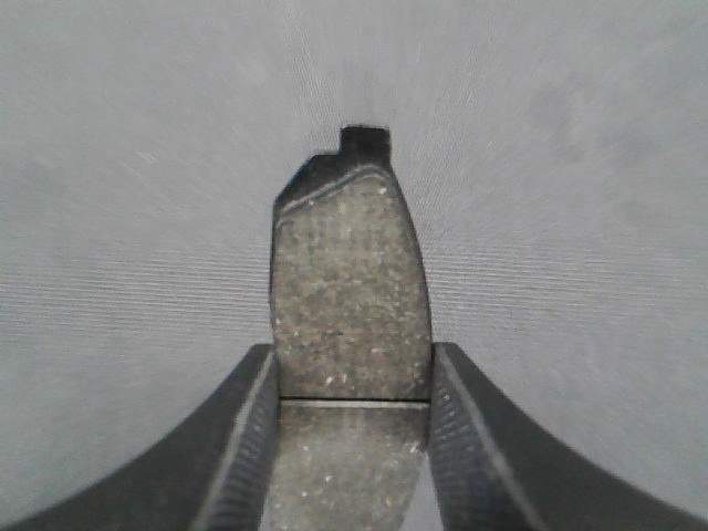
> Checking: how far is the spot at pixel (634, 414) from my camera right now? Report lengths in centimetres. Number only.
25.7
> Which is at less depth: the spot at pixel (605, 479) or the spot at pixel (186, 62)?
spot at pixel (605, 479)
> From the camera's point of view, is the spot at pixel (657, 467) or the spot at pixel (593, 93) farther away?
spot at pixel (593, 93)
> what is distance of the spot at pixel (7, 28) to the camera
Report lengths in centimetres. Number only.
33.0
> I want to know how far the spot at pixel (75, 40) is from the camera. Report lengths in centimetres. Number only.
32.5
